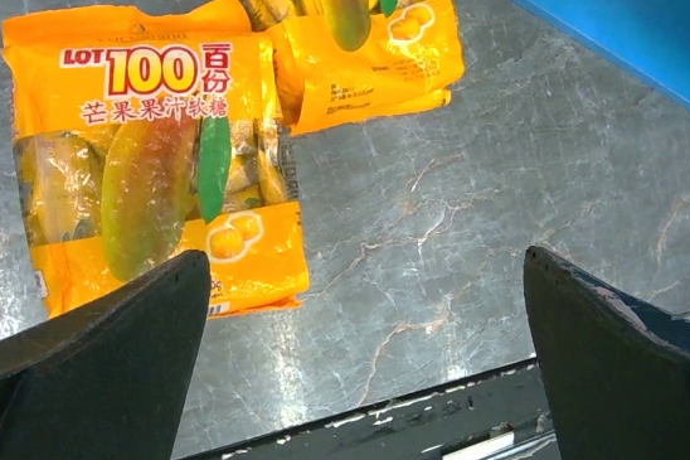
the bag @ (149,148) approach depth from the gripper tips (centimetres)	10.0
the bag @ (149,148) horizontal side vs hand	left
